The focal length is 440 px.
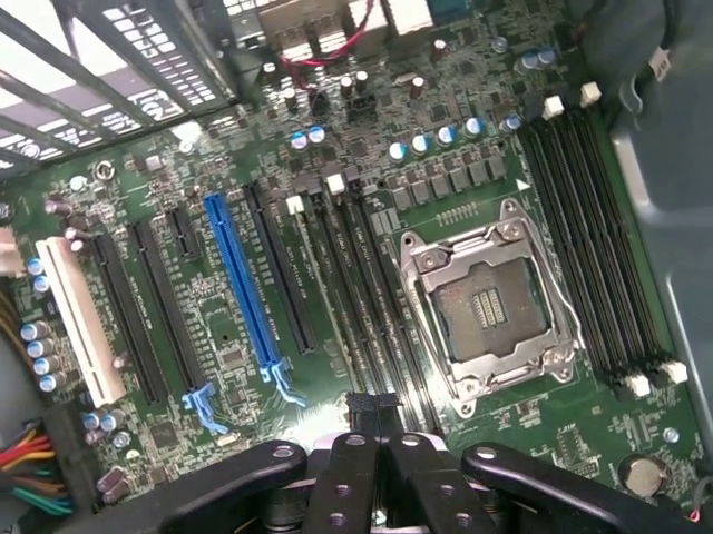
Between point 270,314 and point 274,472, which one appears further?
point 270,314

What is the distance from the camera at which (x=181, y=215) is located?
215 millimetres

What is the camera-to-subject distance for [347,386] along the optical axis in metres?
0.230

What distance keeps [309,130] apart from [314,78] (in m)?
0.028

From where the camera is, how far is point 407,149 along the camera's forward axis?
0.227 m

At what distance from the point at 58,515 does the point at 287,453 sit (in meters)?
0.176

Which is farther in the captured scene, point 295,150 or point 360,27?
point 295,150

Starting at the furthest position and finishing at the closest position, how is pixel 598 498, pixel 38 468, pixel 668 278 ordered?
pixel 668 278
pixel 38 468
pixel 598 498

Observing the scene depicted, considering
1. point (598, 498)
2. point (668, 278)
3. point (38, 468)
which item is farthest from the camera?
point (668, 278)

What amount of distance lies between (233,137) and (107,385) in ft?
0.453

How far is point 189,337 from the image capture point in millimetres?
227

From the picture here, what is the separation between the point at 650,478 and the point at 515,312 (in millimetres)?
117

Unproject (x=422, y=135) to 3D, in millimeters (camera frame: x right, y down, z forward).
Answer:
(35, -71, 227)

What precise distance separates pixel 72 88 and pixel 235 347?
0.134 m

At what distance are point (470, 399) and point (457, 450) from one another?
0.028 m

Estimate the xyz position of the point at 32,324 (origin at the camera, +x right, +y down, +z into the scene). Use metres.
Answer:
(-0.162, 0.026, 0.218)

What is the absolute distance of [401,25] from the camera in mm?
197

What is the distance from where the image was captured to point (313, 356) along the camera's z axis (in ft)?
0.753

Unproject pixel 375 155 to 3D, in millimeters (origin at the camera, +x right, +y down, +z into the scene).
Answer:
(11, -61, 228)

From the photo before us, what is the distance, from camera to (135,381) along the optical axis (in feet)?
0.744

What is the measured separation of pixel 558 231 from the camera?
0.749 ft

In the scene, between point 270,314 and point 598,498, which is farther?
point 270,314

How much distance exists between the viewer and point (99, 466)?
22.6cm
